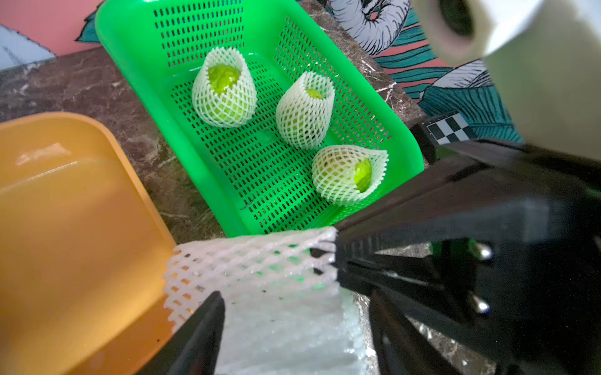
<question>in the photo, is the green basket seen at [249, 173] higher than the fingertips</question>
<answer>yes</answer>
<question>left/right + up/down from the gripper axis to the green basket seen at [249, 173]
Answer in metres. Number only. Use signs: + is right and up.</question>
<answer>[-0.064, -0.037]</answer>
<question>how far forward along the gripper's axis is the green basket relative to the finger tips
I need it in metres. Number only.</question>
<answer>0.208</answer>
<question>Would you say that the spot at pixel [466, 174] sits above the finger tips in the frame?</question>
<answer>yes</answer>
